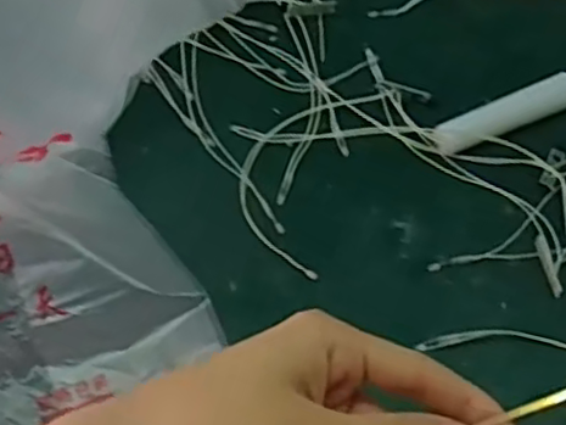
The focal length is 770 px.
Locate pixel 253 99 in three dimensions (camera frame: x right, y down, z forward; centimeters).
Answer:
(-1.7, -6.5, 45.1)

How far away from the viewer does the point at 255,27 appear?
1.595 feet

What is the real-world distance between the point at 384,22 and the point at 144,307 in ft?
0.770

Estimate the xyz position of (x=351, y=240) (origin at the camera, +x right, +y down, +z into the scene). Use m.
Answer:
(0.035, 0.014, 0.397)

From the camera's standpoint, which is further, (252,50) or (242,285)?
(252,50)

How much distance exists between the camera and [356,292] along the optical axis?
38.0cm

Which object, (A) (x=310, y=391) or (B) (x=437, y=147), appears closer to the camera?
(A) (x=310, y=391)

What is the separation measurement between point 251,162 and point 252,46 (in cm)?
8.6

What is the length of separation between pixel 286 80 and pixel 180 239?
121 mm

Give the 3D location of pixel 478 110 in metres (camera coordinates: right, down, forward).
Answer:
(0.109, -0.057, 0.426)

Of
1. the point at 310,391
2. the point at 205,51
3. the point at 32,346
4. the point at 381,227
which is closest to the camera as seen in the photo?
the point at 310,391

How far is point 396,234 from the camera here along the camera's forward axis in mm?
399

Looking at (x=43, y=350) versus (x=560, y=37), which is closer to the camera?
(x=43, y=350)

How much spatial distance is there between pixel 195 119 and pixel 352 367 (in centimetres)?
22.1

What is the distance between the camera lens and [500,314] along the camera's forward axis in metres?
0.372

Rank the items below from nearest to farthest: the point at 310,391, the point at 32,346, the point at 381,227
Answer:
1. the point at 310,391
2. the point at 32,346
3. the point at 381,227

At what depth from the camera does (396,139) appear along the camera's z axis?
1.393 feet

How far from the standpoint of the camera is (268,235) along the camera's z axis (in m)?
0.401

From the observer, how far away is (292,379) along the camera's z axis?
247 mm

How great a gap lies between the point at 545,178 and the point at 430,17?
140mm

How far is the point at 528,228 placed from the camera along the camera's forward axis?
0.392 meters

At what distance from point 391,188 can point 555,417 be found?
14.2cm

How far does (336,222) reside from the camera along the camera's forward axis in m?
0.403
